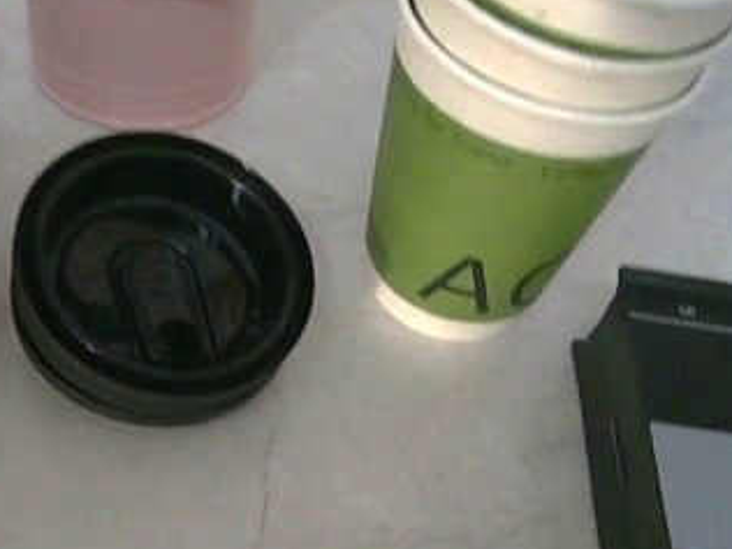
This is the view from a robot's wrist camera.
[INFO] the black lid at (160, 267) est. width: 9.0 cm.
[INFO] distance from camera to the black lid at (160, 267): 28.6 cm.
